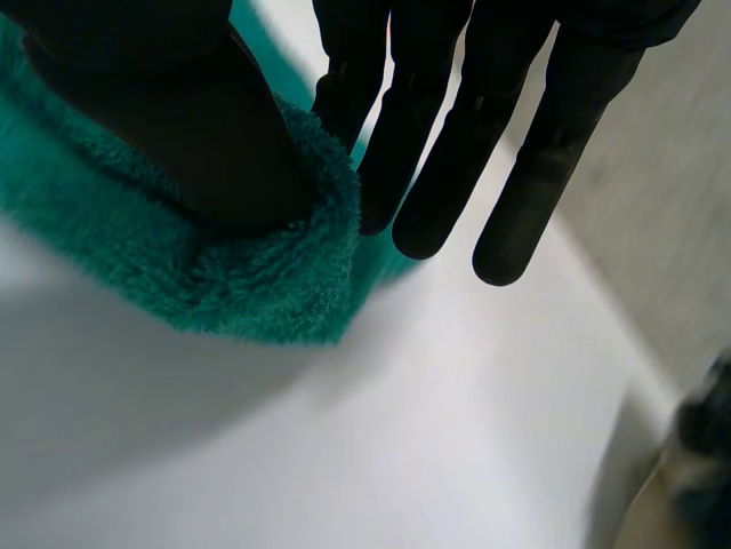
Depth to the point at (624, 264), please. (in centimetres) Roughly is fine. approximately 59 centimetres
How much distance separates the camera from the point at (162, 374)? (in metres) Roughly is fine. approximately 0.14 metres
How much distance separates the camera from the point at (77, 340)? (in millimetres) approximately 128 millimetres
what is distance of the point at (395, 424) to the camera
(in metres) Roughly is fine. approximately 0.20 metres
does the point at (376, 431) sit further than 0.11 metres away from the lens yes
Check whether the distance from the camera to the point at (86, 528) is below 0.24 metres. yes
